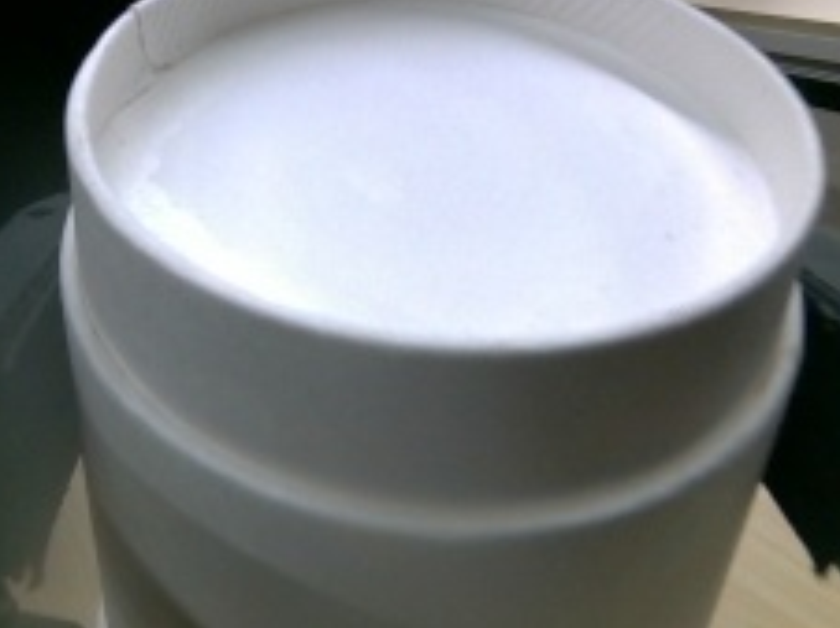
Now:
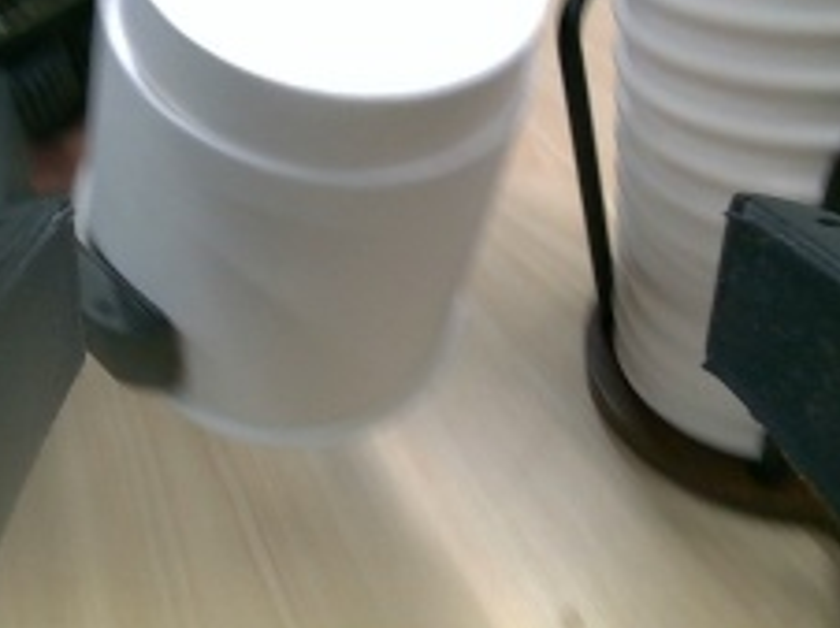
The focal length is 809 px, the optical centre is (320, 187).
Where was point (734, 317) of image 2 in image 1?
on the gripper
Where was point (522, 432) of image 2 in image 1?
out of view
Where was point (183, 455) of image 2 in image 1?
out of view
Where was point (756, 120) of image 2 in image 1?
out of view
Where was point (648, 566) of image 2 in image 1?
out of view
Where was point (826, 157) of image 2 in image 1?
out of view
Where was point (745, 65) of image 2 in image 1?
out of view
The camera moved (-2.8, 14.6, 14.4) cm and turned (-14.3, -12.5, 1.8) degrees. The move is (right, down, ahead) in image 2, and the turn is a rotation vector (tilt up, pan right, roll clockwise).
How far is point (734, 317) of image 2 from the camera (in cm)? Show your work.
In image 1: it moves with the camera, so can't triangulate
Depth: about 9.4 cm
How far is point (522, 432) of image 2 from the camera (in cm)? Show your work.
In image 1: out of view, so can't triangulate
Depth: about 25.0 cm
